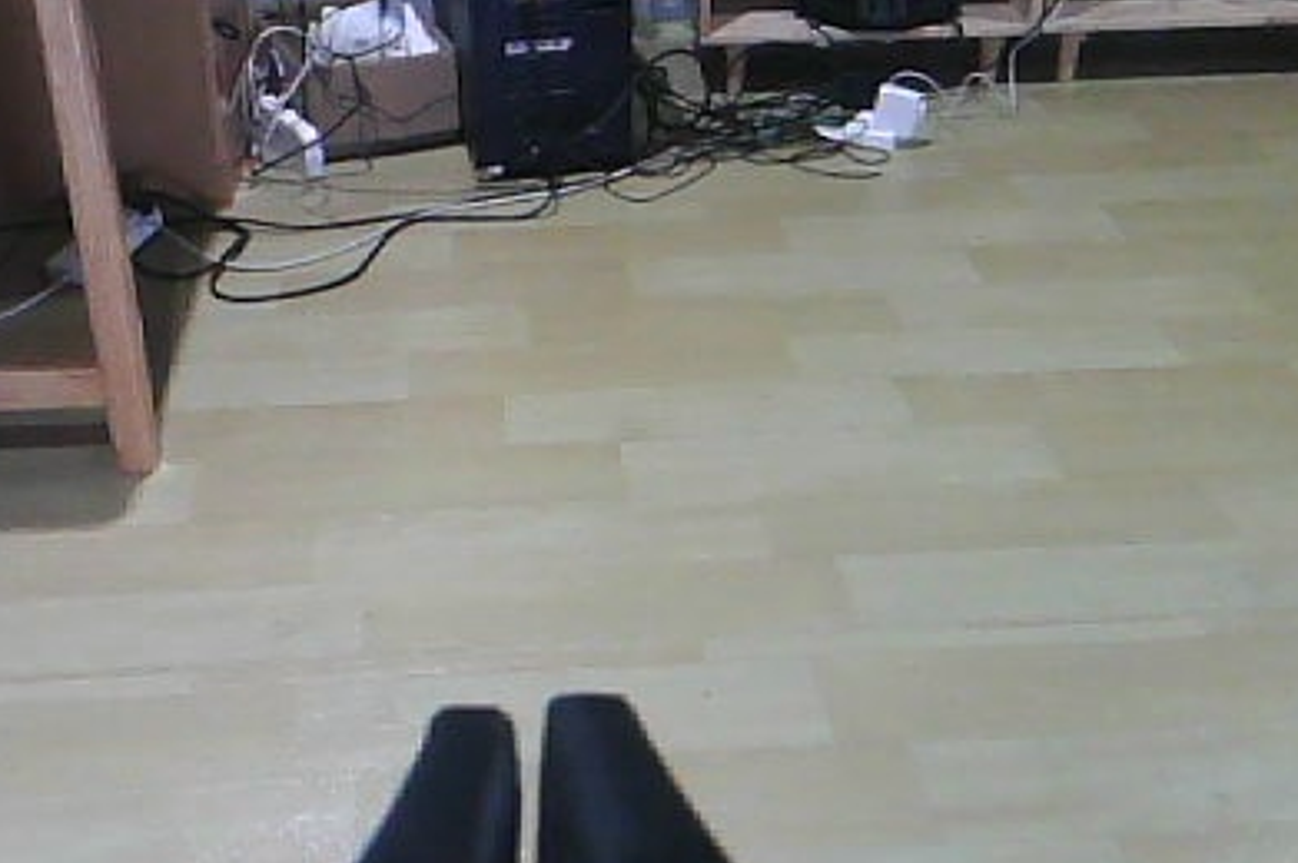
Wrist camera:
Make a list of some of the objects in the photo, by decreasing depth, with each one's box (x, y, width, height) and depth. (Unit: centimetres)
- wooden shelf: [700, 3, 329, 47], 291.0 cm
- white power adapter: [817, 83, 113, 70], 271.8 cm
- small white object: [870, 83, 60, 60], 271.8 cm
- cardboard box: [302, 27, 159, 132], 270.0 cm
- white power adapter: [259, 100, 70, 79], 267.4 cm

